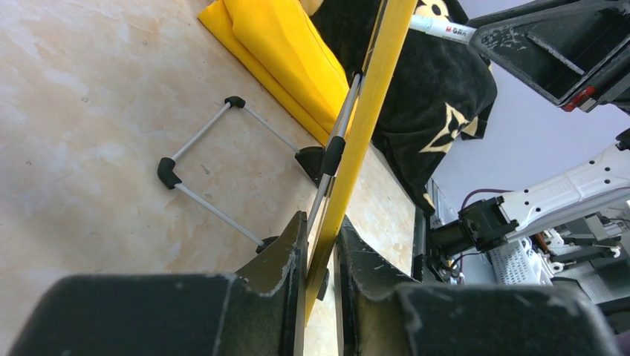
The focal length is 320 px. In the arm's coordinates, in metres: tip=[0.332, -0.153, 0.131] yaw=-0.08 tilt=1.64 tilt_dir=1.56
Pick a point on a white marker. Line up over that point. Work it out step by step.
White marker: pixel (447, 30)
Spot straight below the gripper: (186, 302)
Offset right in the picture ≈ 0.032 m
Offset up in the picture ≈ 0.130 m
Picture right, in the arm's axes = (cos(yaw), sin(yaw)) = (cos(-0.08), sin(-0.08)) = (0.997, -0.080)
Picture up, in the arm's axes = (-sin(yaw), cos(yaw)) = (0.080, 0.997)
Move = offset right × picture right + offset up × picture up = 0.032 × (0.997, -0.080) + 0.130 × (0.080, 0.997) = (0.042, 0.127) m
New position = tip + move = (0.332, -0.153) + (0.042, 0.127) = (0.374, -0.026) m
Length of the move = √(0.042² + 0.127²) = 0.134 m
Lined up before the move (within 0.02 m)? 0.134 ≥ 0.02, so no
